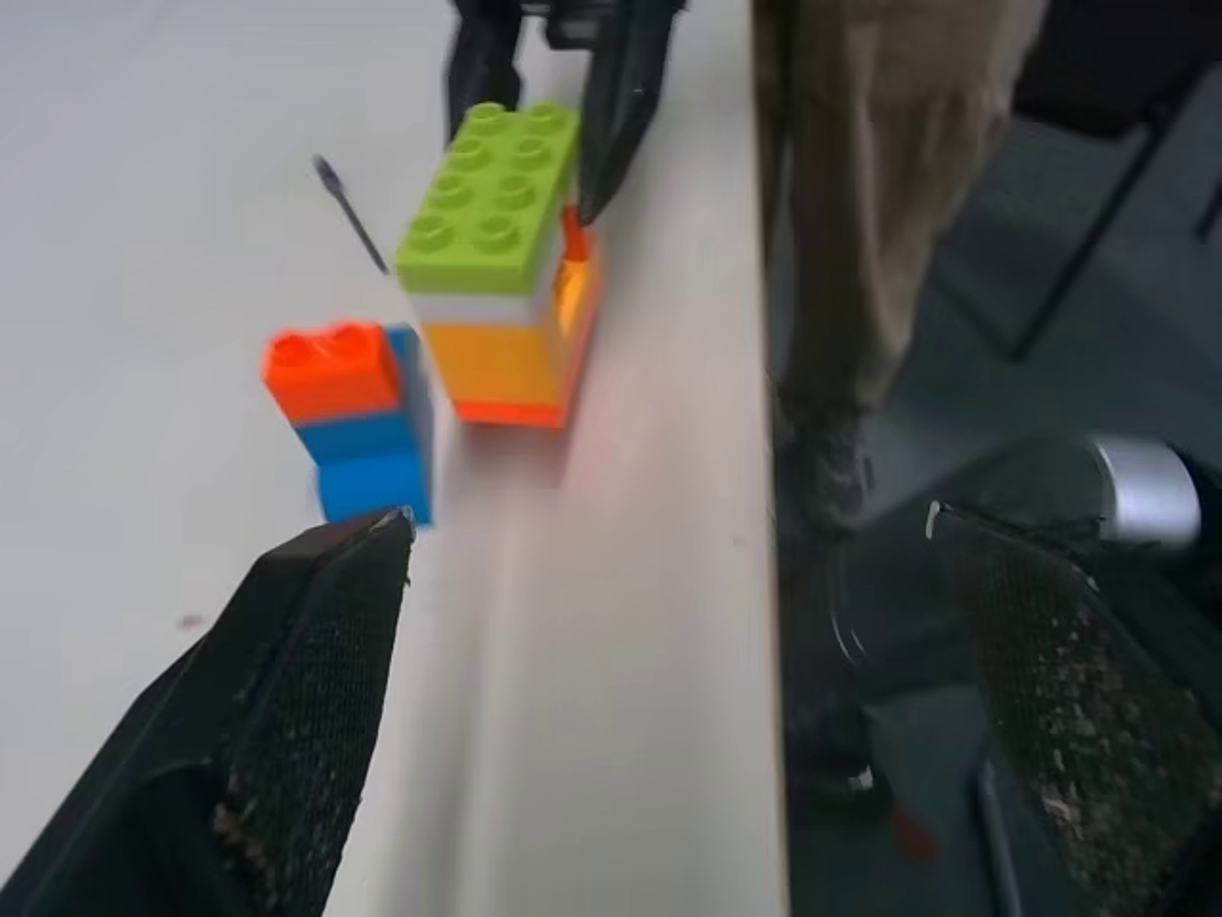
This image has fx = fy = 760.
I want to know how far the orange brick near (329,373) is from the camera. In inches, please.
The distance between the lens and the orange brick near (329,373) is 7.4in.
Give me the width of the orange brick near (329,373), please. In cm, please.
To fit around the orange brick near (329,373), the fingers should spread 2.2cm.
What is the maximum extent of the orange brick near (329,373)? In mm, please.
At its longest, the orange brick near (329,373) measures roughly 32mm.
